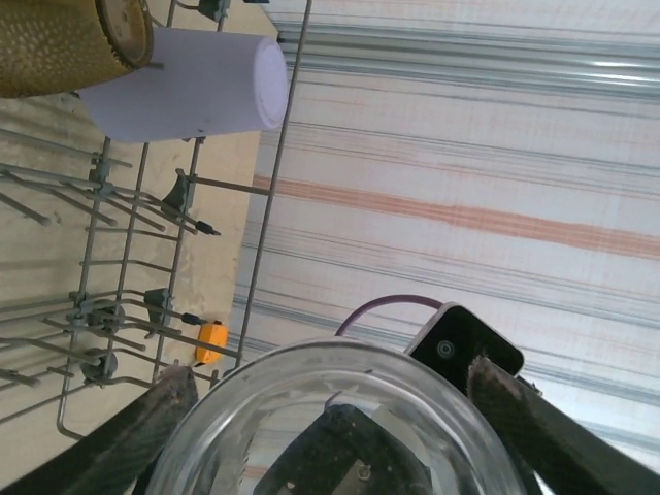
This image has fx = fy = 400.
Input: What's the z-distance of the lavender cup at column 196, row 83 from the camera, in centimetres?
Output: 25.9 cm, roughly.
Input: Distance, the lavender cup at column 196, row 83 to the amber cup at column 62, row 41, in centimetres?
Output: Approximately 8.3 cm.
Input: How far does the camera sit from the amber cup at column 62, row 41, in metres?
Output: 0.187 m or so.
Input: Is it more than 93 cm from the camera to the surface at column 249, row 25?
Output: nope
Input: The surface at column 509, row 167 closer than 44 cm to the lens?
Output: nope
